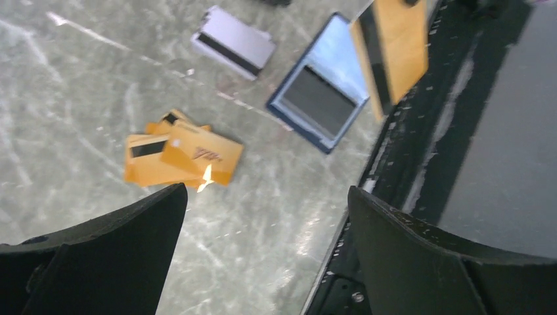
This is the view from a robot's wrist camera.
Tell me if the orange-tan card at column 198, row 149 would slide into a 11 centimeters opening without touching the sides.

Yes

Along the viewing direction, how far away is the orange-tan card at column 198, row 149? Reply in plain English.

Its depth is about 33.9 centimeters.

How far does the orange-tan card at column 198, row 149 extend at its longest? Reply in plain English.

Estimated 8.7 centimeters.

